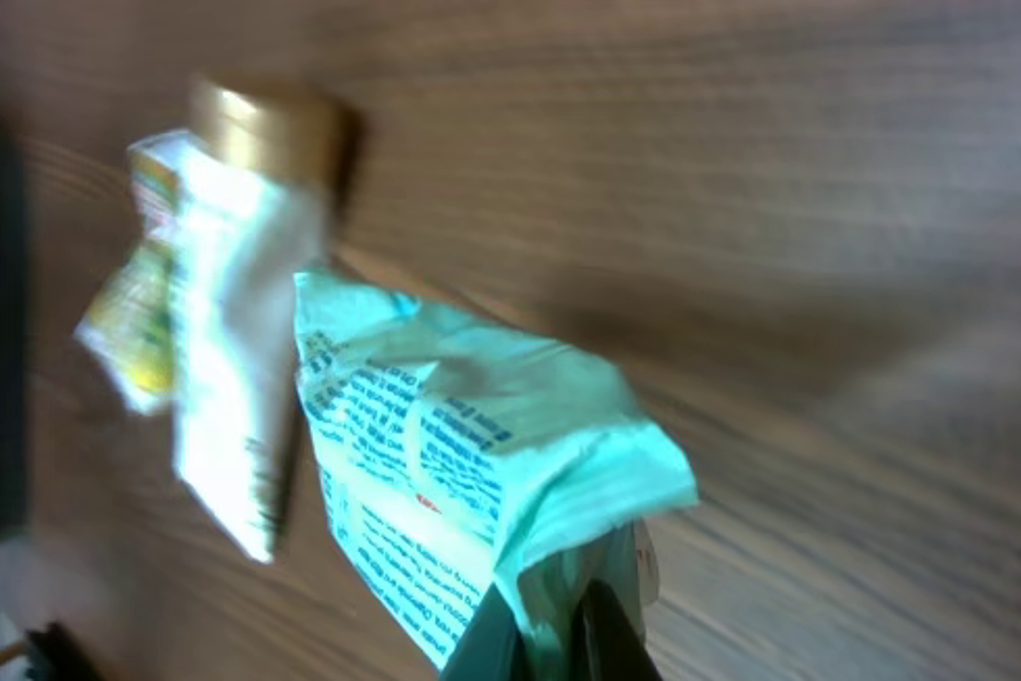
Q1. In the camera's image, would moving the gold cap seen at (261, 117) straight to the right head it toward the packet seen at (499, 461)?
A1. yes

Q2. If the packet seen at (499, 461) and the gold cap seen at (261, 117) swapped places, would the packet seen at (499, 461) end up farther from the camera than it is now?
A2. yes

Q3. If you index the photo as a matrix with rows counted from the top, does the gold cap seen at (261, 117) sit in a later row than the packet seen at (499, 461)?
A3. no

